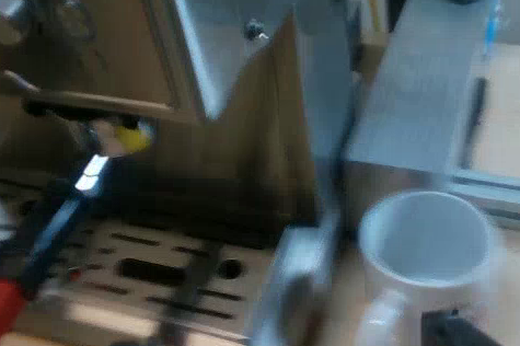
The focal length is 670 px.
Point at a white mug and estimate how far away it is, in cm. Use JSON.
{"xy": [420, 268], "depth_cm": 48.5}
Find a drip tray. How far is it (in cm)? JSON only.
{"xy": [174, 279], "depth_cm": 47.8}
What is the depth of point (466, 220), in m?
0.436
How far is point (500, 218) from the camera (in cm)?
53.4
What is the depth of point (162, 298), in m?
0.459
